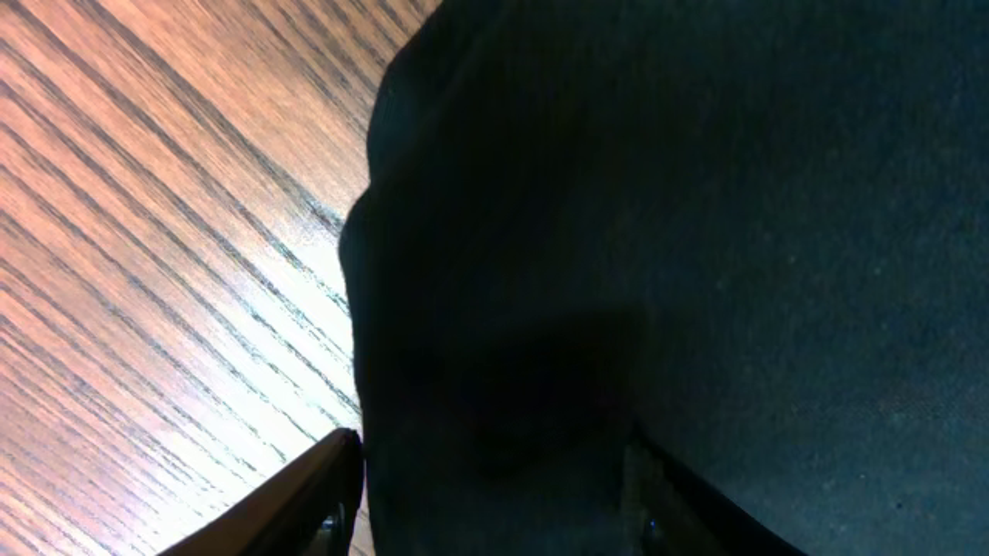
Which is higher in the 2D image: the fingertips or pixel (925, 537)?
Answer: The fingertips are higher in the 2D image.
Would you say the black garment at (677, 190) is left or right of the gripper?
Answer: Right, no doubt.
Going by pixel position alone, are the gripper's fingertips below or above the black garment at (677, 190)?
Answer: In the shot, the gripper's fingertips are below the black garment at (677, 190).
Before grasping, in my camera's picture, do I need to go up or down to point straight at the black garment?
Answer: Move the hand up.
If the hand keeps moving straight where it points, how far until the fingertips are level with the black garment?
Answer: Around 7 millimeters to go.
